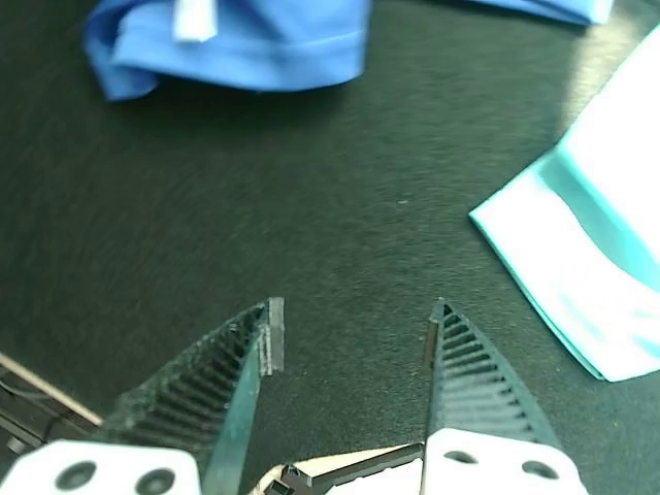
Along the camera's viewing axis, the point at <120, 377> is 0.231 m out.
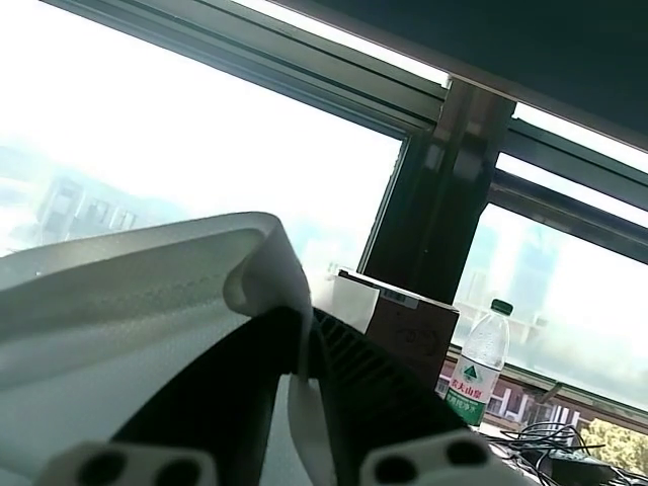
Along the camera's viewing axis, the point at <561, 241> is 1.043 m out.
